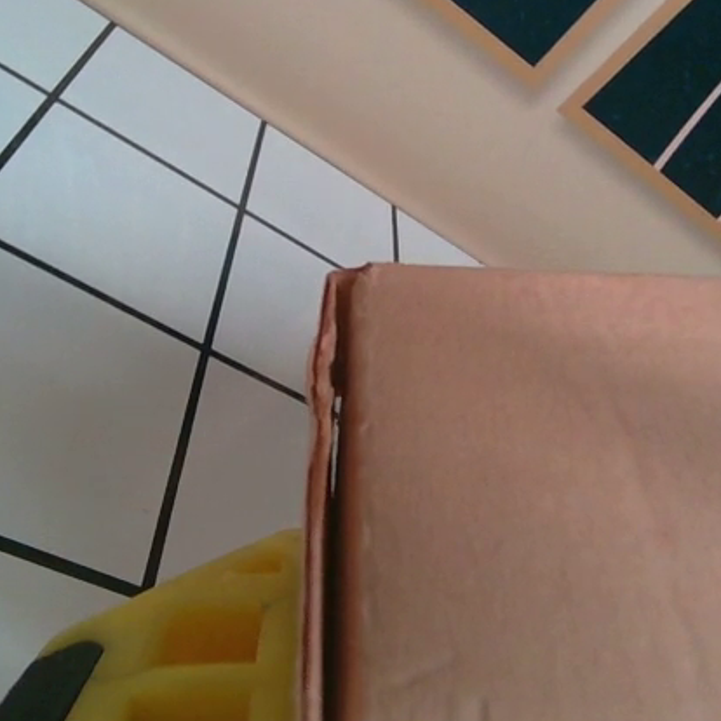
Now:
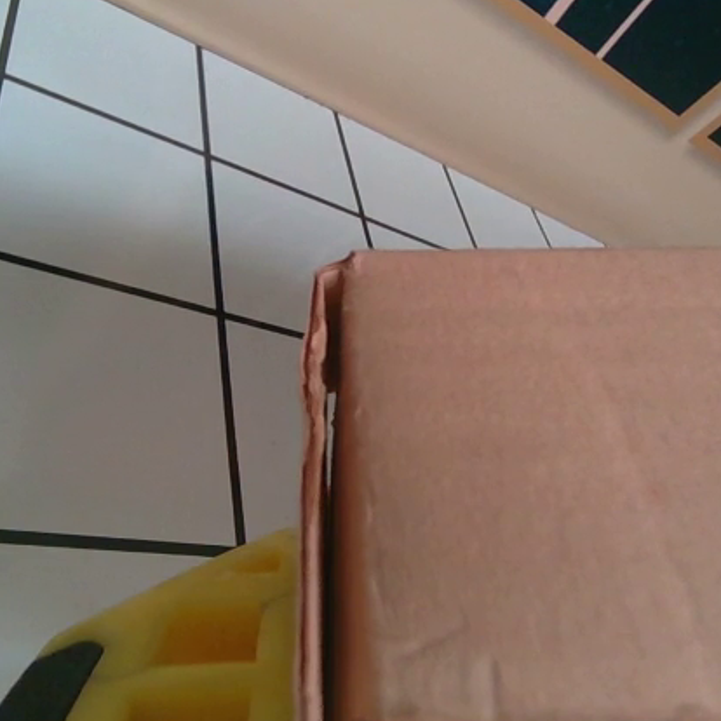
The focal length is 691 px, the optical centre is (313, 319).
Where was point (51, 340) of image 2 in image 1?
[268, 446]
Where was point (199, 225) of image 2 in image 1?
hidden
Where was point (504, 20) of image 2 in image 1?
[677, 215]
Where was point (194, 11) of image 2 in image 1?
[392, 175]
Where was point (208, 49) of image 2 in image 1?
[401, 209]
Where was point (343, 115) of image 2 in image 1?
hidden
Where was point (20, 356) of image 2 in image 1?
[243, 455]
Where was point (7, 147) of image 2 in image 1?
[245, 270]
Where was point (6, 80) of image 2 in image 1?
[247, 215]
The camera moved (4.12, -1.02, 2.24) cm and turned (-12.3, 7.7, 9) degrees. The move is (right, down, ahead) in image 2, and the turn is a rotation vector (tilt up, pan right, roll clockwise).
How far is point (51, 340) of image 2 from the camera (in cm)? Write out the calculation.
Same point in image 1: (268, 446)
Lens distortion: small
Corrected for the turn = (268, 446) rotated by (12.3, -7.7, -9) degrees = (184, 310)
Shift in x = 184 - 51 = 133 px
Pixels from centre = 184 - 313 = -129 px
Depth = (focal length · move right - pixels from centre · move ahead) / shift = (691 · 4.12 - (-129) · 2.24) / 133 = (2846.92 - (-288.96)) / 133 = 3135.88 / 133 = 23.6 cm
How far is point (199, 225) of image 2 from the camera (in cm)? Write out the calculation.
Same point in image 1: hidden, so can't triangulate
Estimated depth ≈ 31.3 cm
